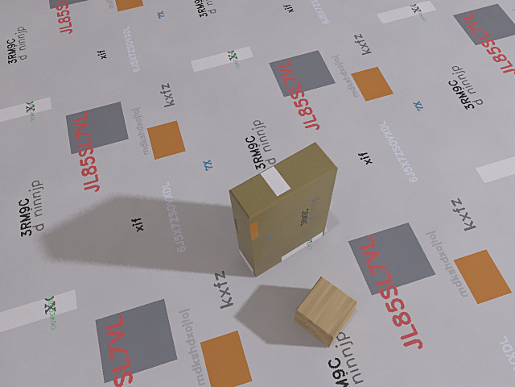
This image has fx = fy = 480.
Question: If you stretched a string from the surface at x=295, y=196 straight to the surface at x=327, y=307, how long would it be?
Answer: 71 millimeters

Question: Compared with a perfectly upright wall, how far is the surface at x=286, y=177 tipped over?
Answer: 90 degrees

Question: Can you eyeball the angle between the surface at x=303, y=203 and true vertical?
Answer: 0 degrees

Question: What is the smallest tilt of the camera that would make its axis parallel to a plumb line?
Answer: 29 degrees

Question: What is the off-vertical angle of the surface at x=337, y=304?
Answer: 90 degrees

